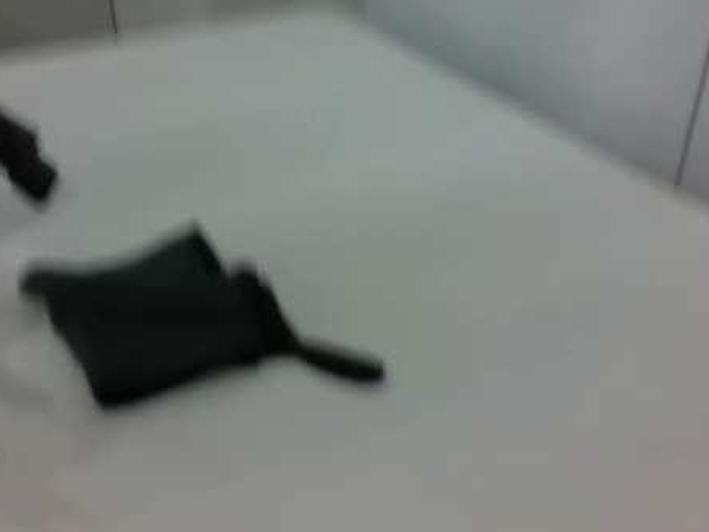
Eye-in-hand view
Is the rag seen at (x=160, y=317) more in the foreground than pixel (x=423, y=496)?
no
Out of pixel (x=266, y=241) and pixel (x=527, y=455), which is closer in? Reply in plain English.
Pixel (x=527, y=455), it seems.
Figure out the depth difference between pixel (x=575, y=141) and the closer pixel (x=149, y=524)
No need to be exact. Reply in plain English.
Estimated 0.26 meters.
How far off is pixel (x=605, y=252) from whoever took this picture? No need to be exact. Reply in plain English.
Depth: 0.51 meters.
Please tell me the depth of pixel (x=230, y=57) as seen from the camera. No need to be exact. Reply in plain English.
Roughly 0.72 meters from the viewpoint.
